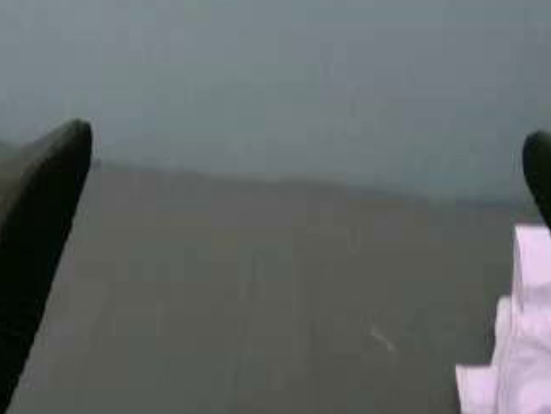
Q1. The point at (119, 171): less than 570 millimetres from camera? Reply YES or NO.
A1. NO

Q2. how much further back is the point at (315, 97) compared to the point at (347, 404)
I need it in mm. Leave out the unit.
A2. 282

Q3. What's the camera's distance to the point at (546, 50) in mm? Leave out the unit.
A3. 721

